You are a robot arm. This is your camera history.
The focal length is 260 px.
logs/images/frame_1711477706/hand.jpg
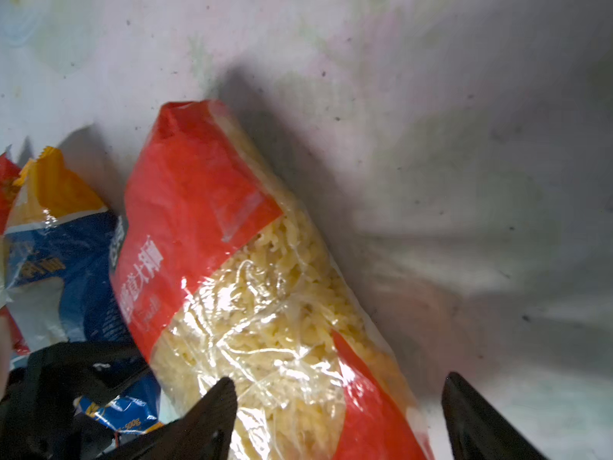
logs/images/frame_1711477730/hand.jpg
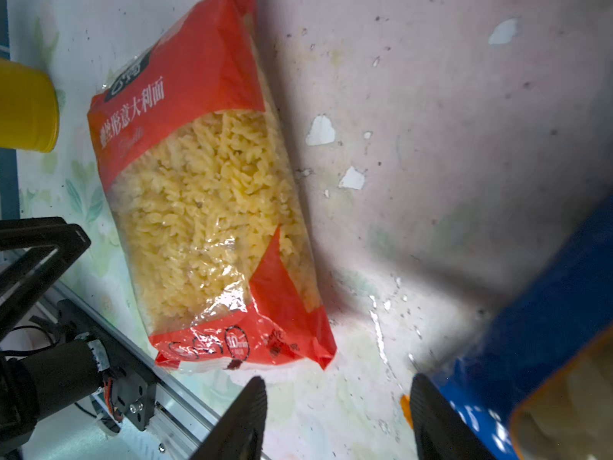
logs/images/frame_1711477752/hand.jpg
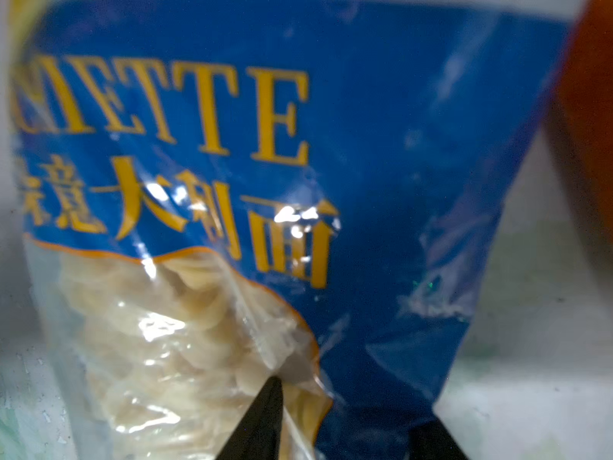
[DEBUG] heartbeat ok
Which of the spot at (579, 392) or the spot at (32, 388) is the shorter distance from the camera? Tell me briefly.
The spot at (579, 392), by the look of it.
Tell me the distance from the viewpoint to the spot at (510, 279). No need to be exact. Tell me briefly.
I'd say 8 cm.
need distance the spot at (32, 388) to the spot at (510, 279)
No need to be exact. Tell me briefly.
Approximately 38 cm.
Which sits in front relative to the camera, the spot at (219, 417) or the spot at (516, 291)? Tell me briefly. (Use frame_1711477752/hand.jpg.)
That's the spot at (516, 291).
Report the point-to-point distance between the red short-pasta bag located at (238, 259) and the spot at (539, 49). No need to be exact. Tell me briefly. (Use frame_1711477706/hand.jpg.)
Around 13 cm.
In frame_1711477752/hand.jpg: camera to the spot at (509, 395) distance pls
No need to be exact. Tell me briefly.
Estimated at 9 cm.
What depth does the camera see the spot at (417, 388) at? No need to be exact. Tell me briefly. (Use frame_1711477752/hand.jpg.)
It's 8 cm away.
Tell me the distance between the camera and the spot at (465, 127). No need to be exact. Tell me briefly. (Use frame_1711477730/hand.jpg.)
12 cm from the camera.
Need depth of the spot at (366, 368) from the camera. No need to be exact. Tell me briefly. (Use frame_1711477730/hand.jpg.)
Approximately 16 cm.
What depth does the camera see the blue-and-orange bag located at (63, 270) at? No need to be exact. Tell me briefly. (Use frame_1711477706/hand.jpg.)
I'd say 24 cm.
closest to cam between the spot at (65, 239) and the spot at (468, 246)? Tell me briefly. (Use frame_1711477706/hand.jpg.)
Pretty sure it's the spot at (468, 246).
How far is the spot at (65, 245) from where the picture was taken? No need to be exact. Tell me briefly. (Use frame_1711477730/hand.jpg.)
It's about 17 cm away.
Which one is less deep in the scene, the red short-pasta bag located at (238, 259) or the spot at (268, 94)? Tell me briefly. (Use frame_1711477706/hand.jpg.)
Looks like the red short-pasta bag located at (238, 259).
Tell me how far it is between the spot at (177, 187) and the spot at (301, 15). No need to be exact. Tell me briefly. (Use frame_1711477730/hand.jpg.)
Approximately 12 cm.
